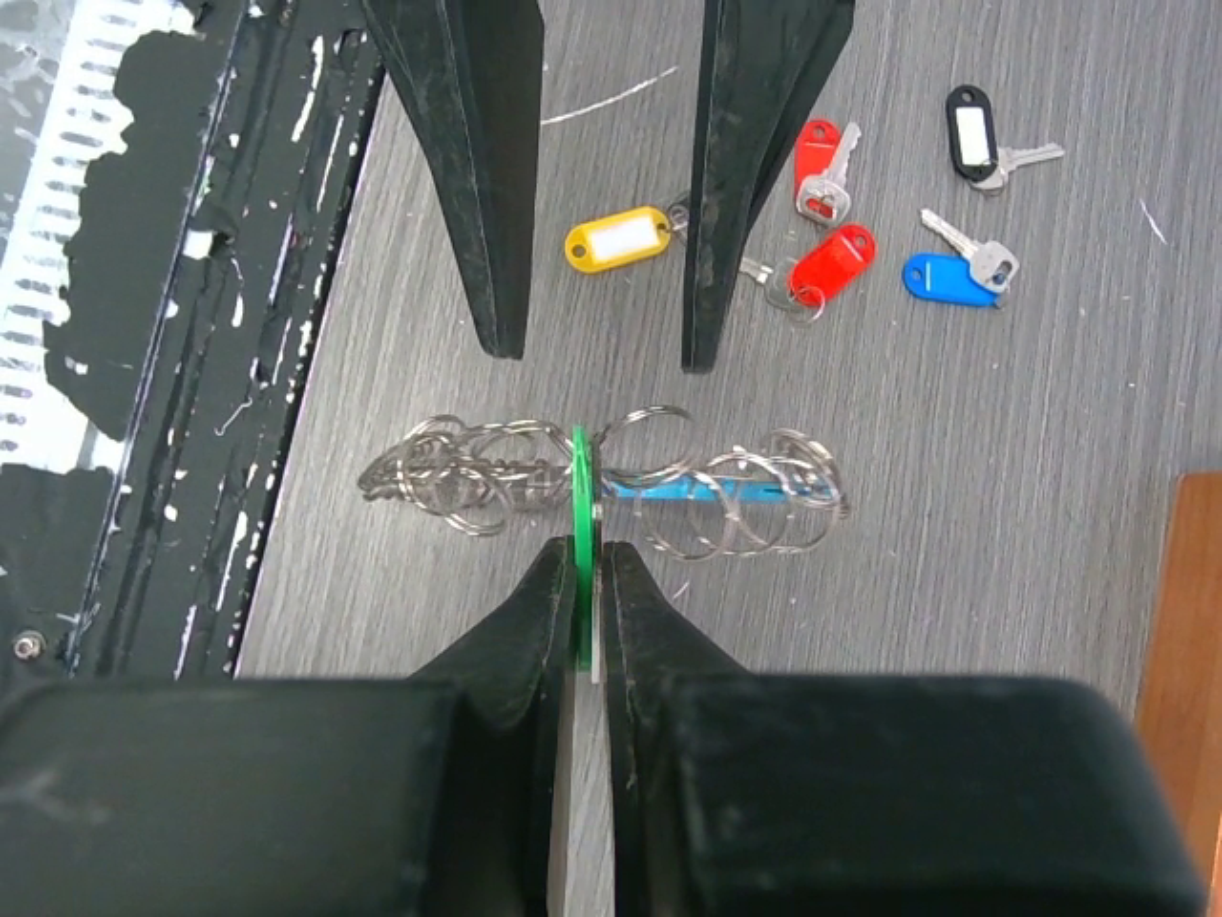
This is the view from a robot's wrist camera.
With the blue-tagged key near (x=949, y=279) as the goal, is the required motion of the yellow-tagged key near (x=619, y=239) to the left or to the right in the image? right
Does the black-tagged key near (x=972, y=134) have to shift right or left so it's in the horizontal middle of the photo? left
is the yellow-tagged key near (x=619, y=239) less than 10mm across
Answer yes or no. no
